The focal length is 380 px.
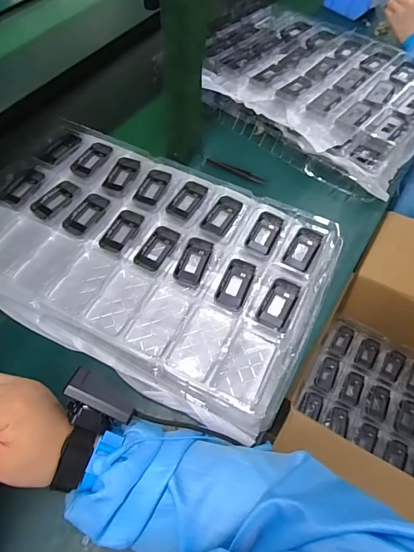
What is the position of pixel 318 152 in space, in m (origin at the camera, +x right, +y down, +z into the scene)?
(0.180, -0.201, 0.621)

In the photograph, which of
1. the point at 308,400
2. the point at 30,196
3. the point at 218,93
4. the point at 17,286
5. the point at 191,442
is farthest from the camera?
the point at 308,400

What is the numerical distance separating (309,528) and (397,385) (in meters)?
0.659

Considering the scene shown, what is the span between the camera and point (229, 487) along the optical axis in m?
0.344

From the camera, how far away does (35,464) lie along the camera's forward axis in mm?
311

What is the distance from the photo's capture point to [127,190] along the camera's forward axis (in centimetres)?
55.0

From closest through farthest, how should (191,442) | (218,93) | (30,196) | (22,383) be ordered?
(22,383), (191,442), (30,196), (218,93)

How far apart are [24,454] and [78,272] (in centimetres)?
23.5

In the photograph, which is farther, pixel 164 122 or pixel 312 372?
pixel 312 372

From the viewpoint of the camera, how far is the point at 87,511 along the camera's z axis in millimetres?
314

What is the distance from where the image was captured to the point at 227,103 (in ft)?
2.309

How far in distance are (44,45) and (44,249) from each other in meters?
0.951

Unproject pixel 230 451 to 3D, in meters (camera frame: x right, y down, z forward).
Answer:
(0.022, 0.173, 0.373)

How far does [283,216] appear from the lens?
0.545 m

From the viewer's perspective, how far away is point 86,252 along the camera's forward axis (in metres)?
0.498

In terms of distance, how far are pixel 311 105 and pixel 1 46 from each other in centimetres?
84.6

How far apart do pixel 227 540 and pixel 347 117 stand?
628mm

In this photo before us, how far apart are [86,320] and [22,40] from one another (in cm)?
99.0

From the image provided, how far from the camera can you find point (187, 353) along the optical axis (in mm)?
445

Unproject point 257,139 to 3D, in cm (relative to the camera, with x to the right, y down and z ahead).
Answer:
(8.9, -24.7, 68.4)

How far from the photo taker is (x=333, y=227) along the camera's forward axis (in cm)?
53.3

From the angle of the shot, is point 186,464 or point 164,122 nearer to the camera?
point 186,464

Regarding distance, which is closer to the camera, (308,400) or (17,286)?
(17,286)
